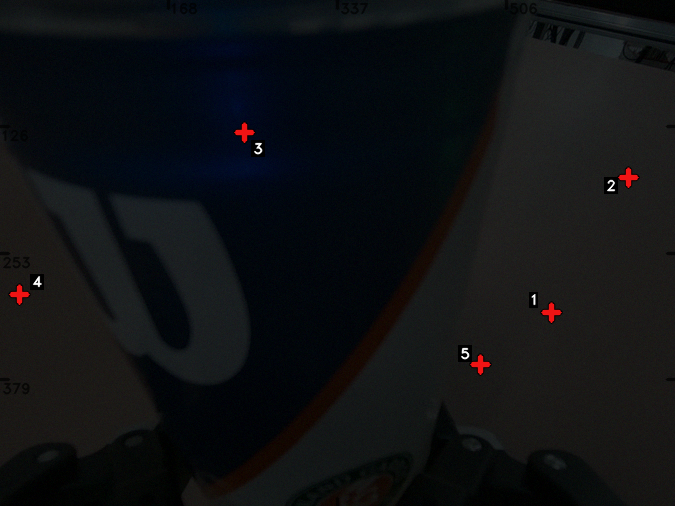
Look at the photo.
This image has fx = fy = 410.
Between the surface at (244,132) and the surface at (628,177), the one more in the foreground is the surface at (244,132).
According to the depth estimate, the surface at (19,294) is 26.7 cm from the camera.
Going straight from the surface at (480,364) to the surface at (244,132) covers 22.9 cm.
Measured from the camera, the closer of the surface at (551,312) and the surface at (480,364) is the surface at (480,364).
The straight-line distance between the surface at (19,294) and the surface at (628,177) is 59.1 cm.
